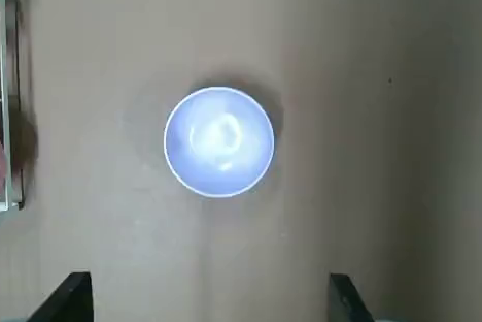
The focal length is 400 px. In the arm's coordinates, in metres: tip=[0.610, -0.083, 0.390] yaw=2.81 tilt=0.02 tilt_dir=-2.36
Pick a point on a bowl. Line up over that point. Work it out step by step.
Bowl: pixel (218, 139)
Going straight down, the gripper lands at: (229, 158)
Gap right in the image ≈ -0.014 m
Gap up in the image ≈ 0.025 m
Image right, in the arm's axes = (cos(yaw), sin(yaw)) = (cos(2.81), sin(2.81)) = (-0.946, 0.326)
Image up, in the arm's axes = (-sin(yaw), cos(yaw)) = (-0.326, -0.946)
Move = gap right * image right + gap up * image up = -0.014 * (-0.946, 0.326) + 0.025 * (-0.326, -0.946) = (0.005, -0.028) m
Goal = tip + move = (0.610, -0.083) + (0.005, -0.028) = (0.615, -0.111) m
Distance to move = sqrt(0.005^2 + (-0.028)^2) = 0.028 m
Lined up before moving (within 0.02 m)? 0.028 >= 0.02, so no
